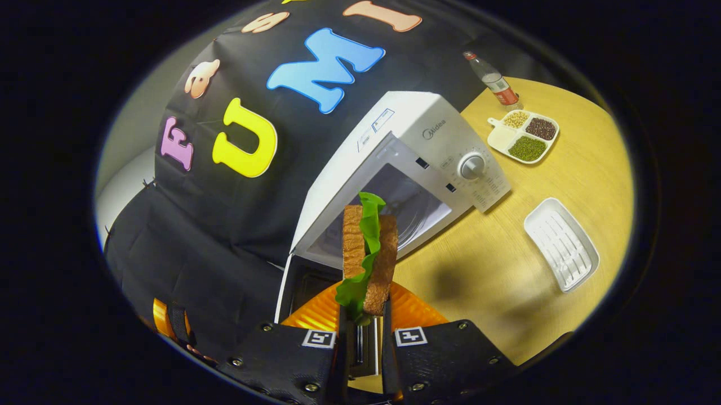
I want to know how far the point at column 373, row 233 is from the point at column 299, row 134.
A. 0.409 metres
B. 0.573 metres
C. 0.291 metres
B. 0.573 metres
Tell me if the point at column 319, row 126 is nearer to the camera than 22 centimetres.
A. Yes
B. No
B. No
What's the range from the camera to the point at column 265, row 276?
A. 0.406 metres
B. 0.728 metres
B. 0.728 metres
